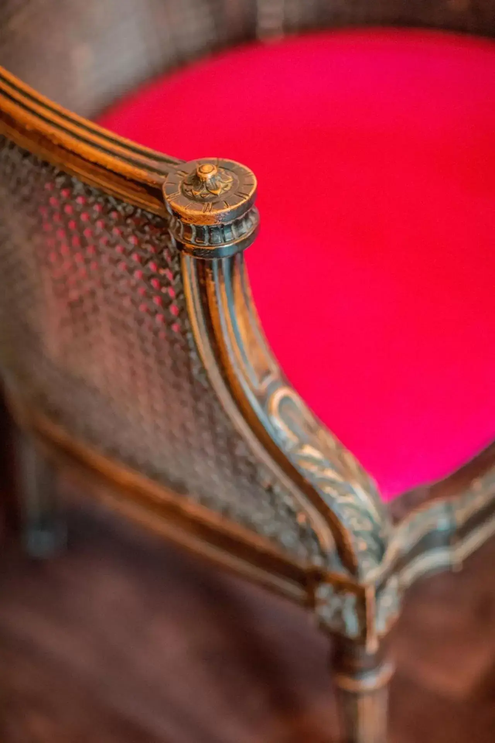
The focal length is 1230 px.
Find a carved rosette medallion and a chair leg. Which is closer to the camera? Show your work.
Carved rosette medallion: pixel (211, 207), depth ≈ 64.6 cm
Chair leg: pixel (39, 502), depth ≈ 120.0 cm
Depths: 64.6 < 120.0
Answer: carved rosette medallion
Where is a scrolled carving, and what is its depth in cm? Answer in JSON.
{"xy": [331, 473], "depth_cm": 76.1}
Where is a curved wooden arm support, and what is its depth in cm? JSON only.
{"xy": [252, 363], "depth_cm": 72.8}
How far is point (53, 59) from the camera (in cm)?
103.3
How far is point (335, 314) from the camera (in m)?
0.845
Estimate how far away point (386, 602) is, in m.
0.823
